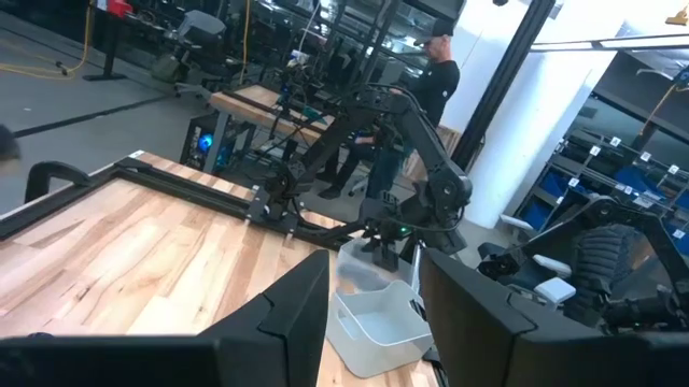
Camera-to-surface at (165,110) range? 405 cm
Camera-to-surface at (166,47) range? 444 cm
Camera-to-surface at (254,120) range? 203 cm
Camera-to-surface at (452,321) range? 8 cm
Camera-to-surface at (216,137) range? 215 cm
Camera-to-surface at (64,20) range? 420 cm
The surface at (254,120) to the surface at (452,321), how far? 208 cm
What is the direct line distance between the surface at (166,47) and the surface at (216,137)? 315 cm
